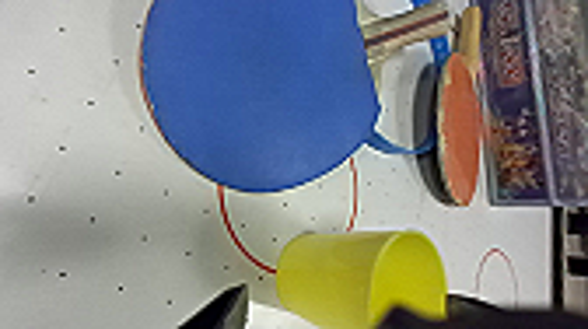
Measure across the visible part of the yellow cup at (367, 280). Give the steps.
Actual size ≈ 10.2 cm
Endpoints: (278, 280), (446, 280)
Apparent size = 446 - 278 = 168 px
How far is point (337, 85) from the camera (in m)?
0.23
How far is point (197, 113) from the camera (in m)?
0.18
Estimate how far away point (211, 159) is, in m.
0.18
